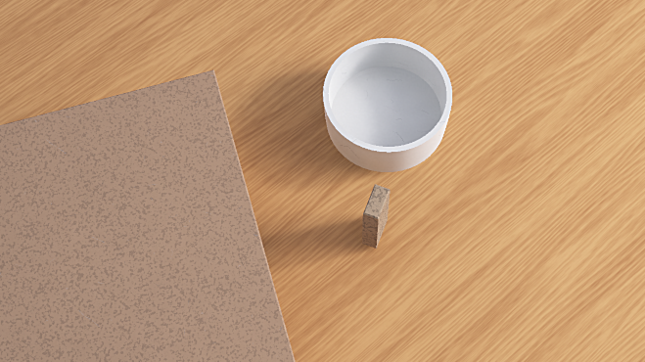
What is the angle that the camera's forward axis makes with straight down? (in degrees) 23
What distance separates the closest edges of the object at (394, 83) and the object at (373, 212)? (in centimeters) 3.1
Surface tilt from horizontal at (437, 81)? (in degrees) 88
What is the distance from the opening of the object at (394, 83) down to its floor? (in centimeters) 3.0
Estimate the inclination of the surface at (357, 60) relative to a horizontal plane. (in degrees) 88
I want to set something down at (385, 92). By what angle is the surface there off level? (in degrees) 0
